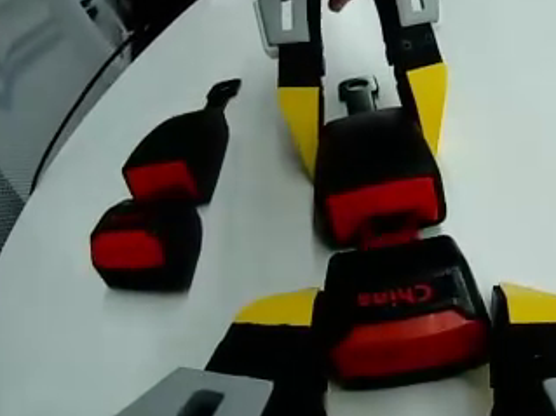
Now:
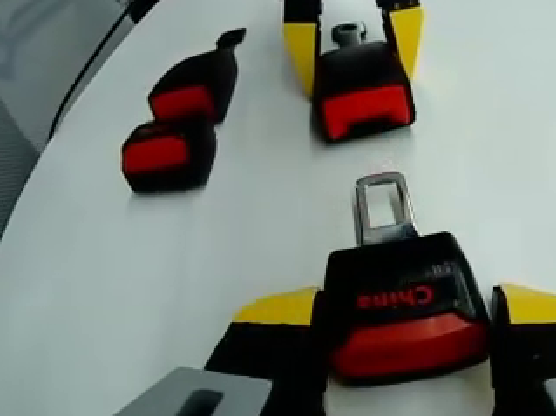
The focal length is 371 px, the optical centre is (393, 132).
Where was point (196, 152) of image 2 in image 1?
[173, 251]
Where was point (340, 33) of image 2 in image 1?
[349, 91]
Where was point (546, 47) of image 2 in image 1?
out of view
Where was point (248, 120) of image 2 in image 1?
[239, 199]
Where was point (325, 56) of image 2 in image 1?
[330, 126]
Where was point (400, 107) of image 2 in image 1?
[427, 202]
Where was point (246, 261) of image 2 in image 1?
hidden
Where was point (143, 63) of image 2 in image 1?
[129, 115]
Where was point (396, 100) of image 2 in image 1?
[422, 194]
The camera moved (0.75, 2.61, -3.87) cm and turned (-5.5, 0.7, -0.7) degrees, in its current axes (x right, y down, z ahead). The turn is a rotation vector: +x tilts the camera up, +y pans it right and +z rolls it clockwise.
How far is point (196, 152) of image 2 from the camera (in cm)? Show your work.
Match in image 1: (173, 251)
Lens distortion: too large to triangulate
Depth by eye ≈ 17.0 cm
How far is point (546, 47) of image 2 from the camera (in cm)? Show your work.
Match in image 1: out of view, so can't triangulate
Depth by eye ≈ 26.2 cm
